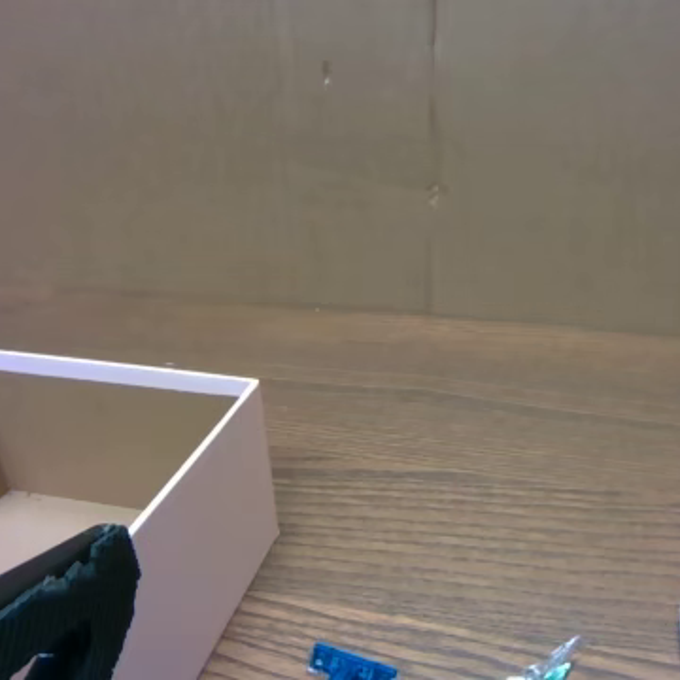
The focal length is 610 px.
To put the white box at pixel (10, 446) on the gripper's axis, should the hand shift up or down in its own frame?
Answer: Down.
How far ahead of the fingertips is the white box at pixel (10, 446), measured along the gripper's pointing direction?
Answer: 23.9 cm.
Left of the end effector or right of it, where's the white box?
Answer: Left.
